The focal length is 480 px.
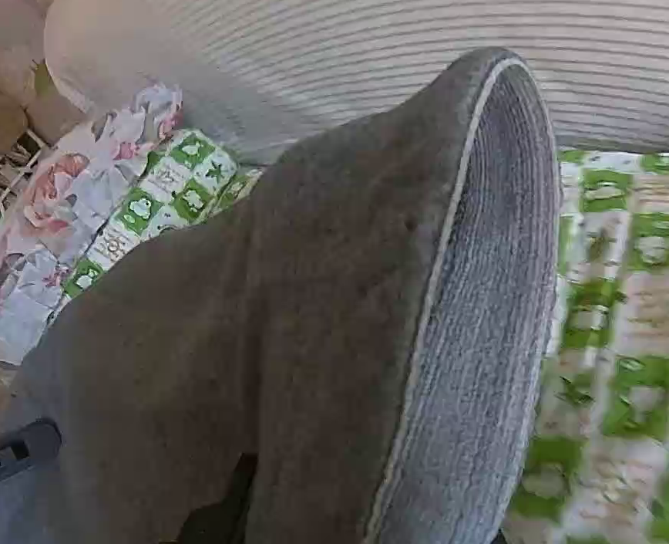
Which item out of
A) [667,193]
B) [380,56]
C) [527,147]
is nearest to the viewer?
[527,147]

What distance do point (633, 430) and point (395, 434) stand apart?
179 millimetres

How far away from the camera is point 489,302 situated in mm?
87

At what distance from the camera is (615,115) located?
1.034ft

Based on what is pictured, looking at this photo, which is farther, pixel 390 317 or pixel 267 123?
pixel 267 123

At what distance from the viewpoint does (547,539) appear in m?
0.179

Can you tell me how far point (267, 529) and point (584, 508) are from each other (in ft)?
0.566

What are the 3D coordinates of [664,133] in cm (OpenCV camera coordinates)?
(25.3, -12.0, 29.7)

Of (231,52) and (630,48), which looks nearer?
(630,48)

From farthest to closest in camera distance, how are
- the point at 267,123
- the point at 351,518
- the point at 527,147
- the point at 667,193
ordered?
the point at 267,123, the point at 667,193, the point at 527,147, the point at 351,518

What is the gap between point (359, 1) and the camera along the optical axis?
1.179 ft

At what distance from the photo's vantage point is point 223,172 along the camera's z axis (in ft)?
1.768

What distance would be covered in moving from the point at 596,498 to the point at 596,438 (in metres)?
0.030

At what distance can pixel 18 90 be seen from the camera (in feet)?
4.062

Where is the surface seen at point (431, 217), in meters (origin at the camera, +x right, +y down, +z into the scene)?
(0.016, -0.009, 0.077)

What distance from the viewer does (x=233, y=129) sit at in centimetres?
55.3

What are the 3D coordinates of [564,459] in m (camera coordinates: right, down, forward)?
(0.113, 0.087, 0.200)

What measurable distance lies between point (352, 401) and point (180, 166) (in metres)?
0.493

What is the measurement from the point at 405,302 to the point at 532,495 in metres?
0.183

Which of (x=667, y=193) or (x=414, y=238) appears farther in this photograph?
(x=667, y=193)

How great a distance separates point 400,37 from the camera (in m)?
0.369

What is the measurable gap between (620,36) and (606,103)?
60mm

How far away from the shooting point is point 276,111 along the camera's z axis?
1.644 feet
